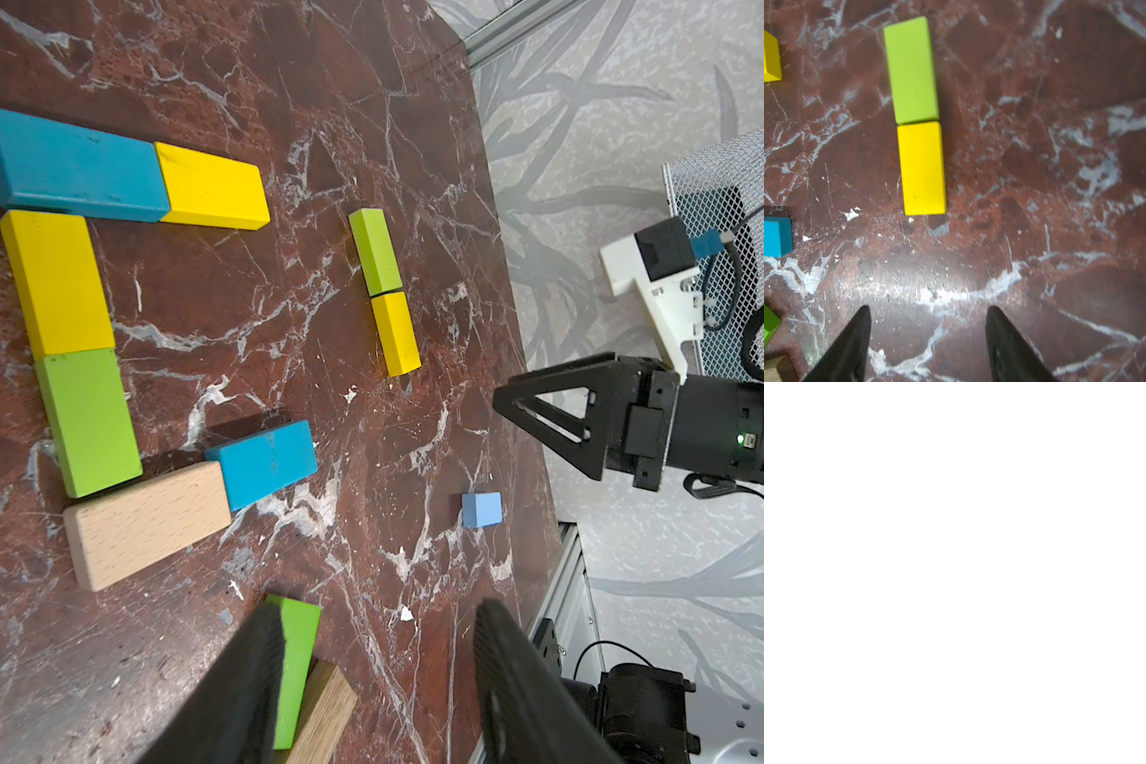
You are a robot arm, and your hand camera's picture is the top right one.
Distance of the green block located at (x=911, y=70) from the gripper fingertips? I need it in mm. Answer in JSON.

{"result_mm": 138}

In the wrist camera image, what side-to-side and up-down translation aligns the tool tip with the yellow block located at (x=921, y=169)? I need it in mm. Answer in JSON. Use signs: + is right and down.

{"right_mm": -5, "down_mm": -33}

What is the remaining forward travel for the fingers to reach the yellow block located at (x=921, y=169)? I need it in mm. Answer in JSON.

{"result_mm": 81}

